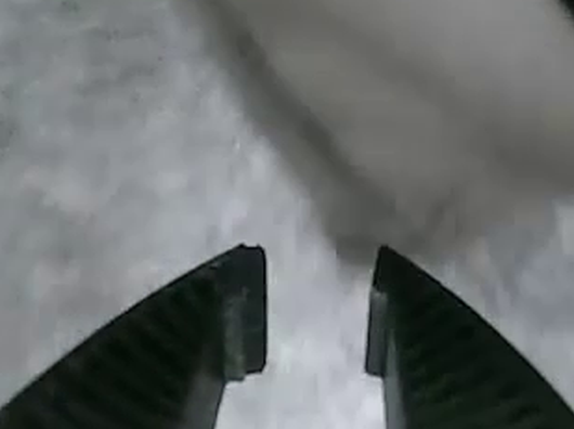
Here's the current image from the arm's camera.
> What's the distance to the surface at 424,151 from the camera position? I need it in inches.
6 inches
> What's the distance to the surface at 168,212 from the camera position? I need it in inches.
6 inches
> What's the distance to the surface at 136,377 from the camera position? I need it in inches.
4 inches
> What's the distance to the surface at 450,281 from the camera position? I need it in inches.
6 inches
